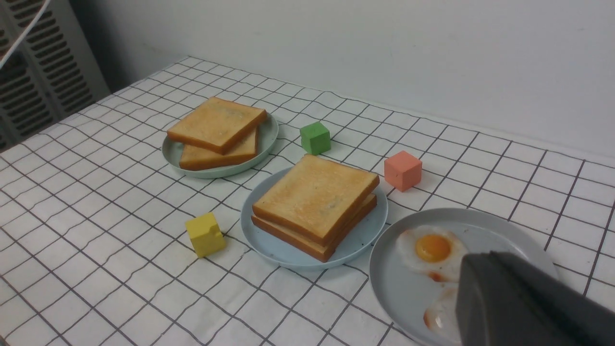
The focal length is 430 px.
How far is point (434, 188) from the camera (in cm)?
57.9
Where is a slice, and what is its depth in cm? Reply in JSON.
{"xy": [221, 123], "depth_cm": 70.0}
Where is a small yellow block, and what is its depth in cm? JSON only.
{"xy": [208, 241], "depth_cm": 52.1}
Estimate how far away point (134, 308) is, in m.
0.484
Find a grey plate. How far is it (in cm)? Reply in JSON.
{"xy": [406, 291], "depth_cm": 45.9}
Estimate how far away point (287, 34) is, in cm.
79.8
